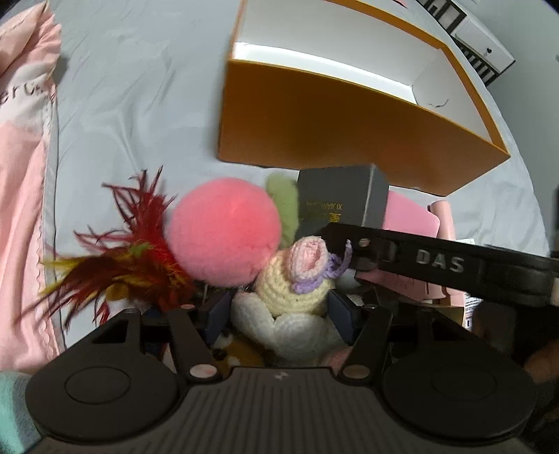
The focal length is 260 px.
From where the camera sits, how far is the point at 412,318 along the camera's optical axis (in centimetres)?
8.7

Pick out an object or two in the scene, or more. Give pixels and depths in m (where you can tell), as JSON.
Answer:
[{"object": "orange cardboard box", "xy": [349, 140], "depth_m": 0.207}, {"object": "green fluffy leaf", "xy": [283, 203]}, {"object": "crocheted doll", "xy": [297, 286], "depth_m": 0.127}, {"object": "pink pompom", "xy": [224, 231], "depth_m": 0.149}]

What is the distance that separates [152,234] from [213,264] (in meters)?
0.05

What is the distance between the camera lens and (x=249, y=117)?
18.2cm

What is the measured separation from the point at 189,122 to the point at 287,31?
17.2 centimetres

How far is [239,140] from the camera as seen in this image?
0.21m

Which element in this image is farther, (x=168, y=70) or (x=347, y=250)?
(x=168, y=70)

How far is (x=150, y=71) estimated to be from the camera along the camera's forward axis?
0.804ft

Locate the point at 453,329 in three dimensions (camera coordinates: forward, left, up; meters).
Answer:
(0.073, -0.061, -0.034)

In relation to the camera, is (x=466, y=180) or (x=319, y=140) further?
(x=466, y=180)

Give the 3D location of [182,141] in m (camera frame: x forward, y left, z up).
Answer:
(0.230, 0.096, 0.090)

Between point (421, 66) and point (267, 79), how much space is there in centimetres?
30.3

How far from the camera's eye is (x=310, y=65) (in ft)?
1.00

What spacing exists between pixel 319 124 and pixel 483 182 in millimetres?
363

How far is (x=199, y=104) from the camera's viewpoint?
0.25 m

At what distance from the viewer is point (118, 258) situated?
142mm

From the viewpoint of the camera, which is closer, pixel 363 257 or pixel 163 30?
pixel 363 257

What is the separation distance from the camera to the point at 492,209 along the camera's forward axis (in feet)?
1.10
